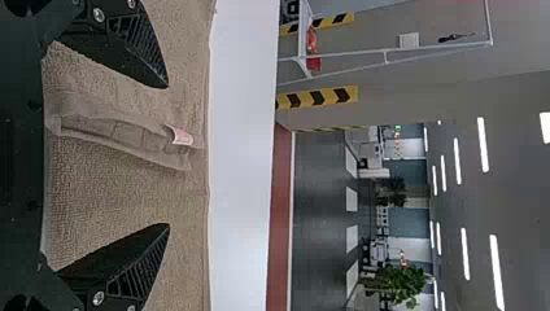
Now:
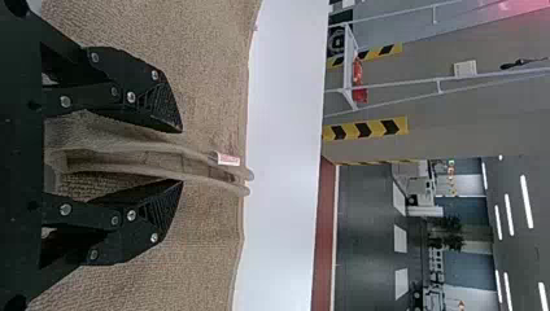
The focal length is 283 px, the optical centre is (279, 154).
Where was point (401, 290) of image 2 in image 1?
[351, 245]
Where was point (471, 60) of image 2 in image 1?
[414, 32]
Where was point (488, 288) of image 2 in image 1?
[424, 237]
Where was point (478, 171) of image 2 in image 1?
[420, 135]
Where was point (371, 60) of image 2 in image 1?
[325, 28]
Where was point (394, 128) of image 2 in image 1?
[346, 97]
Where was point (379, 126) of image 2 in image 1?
[332, 94]
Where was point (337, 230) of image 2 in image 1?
[294, 193]
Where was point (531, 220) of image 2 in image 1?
[459, 177]
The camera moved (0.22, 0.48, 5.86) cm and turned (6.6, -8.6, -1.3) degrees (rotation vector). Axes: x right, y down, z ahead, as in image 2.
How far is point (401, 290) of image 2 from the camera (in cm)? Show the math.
In image 1: (351, 245)
Lens distortion: small
Corrected for the turn = (351, 245) rotated by (-6.6, 8.6, 1.3) degrees = (400, 291)
Disparity in x = 400 − 401 = -1 px, too small to triangulate
Estimated depth ≈ 600.3 cm
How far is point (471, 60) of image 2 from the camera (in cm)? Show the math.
In image 1: (414, 32)
Lens distortion: small
Corrected for the turn = (414, 32) rotated by (-6.6, 8.6, 1.3) degrees = (466, 64)
Disparity in x = 466 − 471 = -5 px, too small to triangulate
Estimated depth ≈ 181.3 cm
